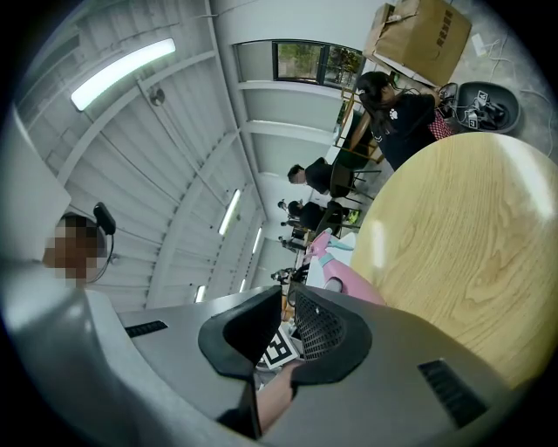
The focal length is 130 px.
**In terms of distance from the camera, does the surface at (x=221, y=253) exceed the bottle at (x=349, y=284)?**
Yep

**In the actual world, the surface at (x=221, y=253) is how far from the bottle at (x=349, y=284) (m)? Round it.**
3.6 meters

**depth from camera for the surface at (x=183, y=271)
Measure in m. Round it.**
2.1 meters

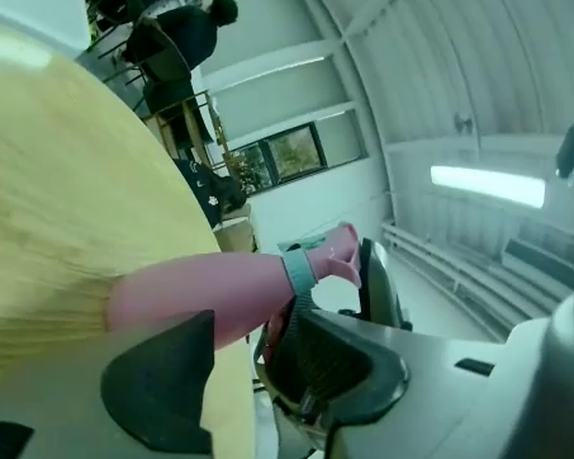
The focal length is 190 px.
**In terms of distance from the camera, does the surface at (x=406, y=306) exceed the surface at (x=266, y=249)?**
Nope

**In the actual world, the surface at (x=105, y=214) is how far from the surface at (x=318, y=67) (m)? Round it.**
3.2 meters

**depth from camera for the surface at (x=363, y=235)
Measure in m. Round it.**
3.0 meters

